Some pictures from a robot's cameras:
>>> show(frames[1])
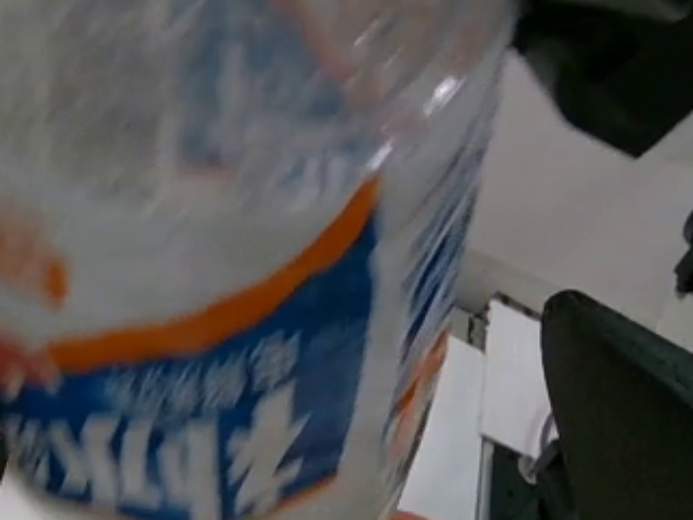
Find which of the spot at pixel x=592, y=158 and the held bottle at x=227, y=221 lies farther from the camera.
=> spot at pixel x=592, y=158
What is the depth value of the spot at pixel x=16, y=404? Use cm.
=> 10.2
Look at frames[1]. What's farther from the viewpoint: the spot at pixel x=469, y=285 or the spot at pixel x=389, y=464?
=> spot at pixel x=469, y=285
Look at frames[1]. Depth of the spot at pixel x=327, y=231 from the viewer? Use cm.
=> 8.6
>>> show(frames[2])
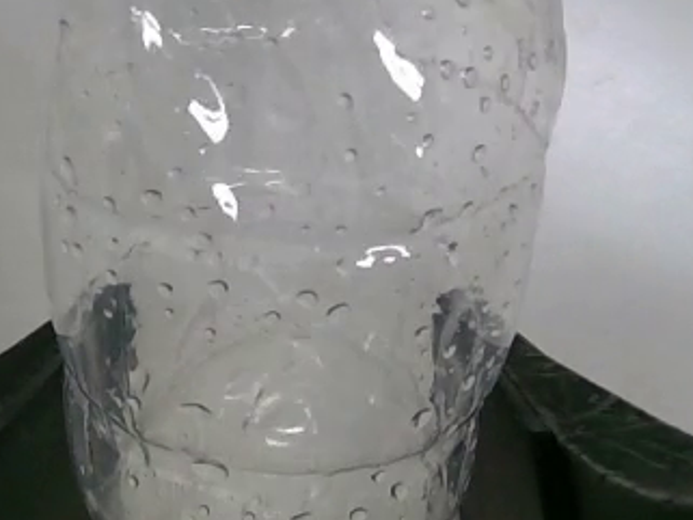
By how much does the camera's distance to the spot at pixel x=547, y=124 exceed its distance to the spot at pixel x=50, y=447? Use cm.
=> 20.3
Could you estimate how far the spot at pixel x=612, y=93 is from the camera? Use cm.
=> 31.2
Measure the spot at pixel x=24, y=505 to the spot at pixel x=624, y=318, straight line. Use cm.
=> 27.4
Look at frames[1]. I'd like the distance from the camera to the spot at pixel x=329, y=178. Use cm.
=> 8.3
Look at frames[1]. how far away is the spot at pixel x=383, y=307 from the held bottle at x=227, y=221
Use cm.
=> 2.6
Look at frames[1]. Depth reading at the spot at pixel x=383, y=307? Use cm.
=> 9.9
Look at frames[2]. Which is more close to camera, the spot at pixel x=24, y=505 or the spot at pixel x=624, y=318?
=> spot at pixel x=24, y=505
